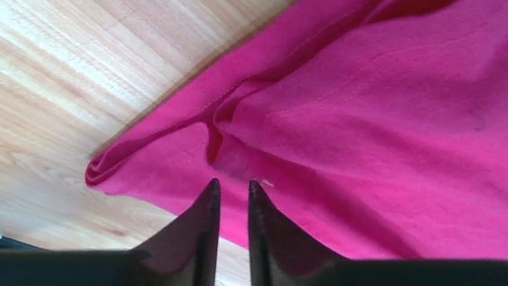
- Determine the left-right offset of the cloth located at (368, 108) from the fingertips. Roughly is fine.
- right: 2 inches
- Would the gripper still be short of the cloth located at (368, 108) after advancing 1.1 inches in the direction it points?
- no
